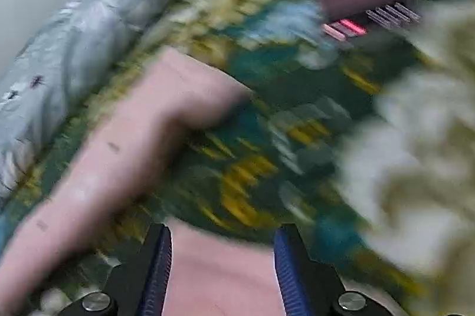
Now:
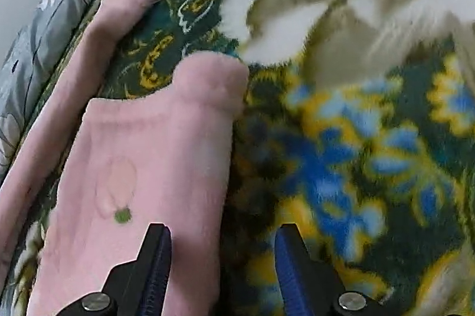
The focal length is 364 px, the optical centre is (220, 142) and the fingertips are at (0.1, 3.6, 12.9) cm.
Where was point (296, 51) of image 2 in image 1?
[425, 258]
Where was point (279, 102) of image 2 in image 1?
[399, 304]
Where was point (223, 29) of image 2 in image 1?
[345, 192]
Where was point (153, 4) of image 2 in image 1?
[242, 104]
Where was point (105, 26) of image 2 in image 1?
[182, 113]
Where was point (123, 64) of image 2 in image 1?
[196, 162]
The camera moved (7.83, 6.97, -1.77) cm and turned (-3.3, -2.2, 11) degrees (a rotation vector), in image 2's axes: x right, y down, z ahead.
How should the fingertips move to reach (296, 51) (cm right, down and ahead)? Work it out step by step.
In image 1: (425, 258)
Lens distortion: too large to triangulate
Depth ≈ 16.2 cm
Right of the camera ≈ 3.5 cm
Down from the camera ≈ -4.2 cm
From the fingertips = (right, down, depth) - fingertips = (3.5, -4.2, 16.2) - (0.1, 3.6, 12.9) = (3.4, -7.8, 3.3) cm
Would closing now pinch that exact spot? no
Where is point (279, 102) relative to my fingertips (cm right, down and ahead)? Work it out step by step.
In image 1: (399, 304)
Lens distortion: too large to triangulate
Depth ≈ 15.9 cm
Right of the camera = (x - centre x) * depth / focal length = (279 - 220) * 15.9 / 364 = 2.6 cm
Down from the camera = (y - centre y) * depth / focal length = (102 - 142) * 15.9 / 364 = -1.7 cm
From the fingertips = (right, down, depth) - fingertips = (2.6, -1.7, 15.9) - (0.1, 3.6, 12.9) = (2.5, -5.3, 3.0) cm
Would closing now pinch that exact spot? no
